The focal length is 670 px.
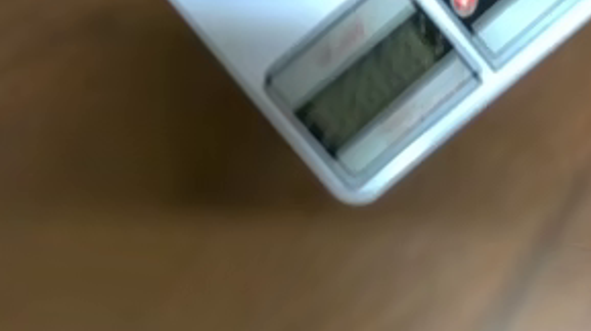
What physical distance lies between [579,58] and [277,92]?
0.407ft

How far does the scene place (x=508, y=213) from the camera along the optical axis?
261 millimetres

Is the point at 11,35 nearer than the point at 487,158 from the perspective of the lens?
No

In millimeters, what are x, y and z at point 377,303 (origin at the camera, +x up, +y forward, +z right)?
(-56, 267, 33)

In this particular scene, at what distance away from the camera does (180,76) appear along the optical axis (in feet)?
0.975

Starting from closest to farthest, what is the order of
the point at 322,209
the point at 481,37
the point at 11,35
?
1. the point at 481,37
2. the point at 322,209
3. the point at 11,35

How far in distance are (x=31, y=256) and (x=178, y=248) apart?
0.205 ft

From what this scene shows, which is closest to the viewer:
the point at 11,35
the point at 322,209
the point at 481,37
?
the point at 481,37

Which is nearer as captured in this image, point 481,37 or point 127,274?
point 481,37

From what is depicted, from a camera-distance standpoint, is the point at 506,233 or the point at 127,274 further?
the point at 127,274

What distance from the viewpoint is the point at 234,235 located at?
283 millimetres

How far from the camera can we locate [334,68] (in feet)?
0.863

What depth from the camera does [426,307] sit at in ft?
0.862

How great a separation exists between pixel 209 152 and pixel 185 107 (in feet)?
0.072

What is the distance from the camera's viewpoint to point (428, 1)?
25.9 cm

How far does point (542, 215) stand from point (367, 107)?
8.4cm

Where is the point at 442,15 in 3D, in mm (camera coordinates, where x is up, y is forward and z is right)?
(59, 258, 58)

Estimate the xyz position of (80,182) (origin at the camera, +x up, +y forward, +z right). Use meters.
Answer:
(-0.008, 0.300, -0.087)

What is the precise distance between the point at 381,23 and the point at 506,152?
7.2 cm

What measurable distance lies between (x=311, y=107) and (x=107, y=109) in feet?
0.303

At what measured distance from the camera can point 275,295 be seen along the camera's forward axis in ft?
0.908

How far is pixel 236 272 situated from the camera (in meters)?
0.281

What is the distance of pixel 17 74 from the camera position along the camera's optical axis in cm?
31.3
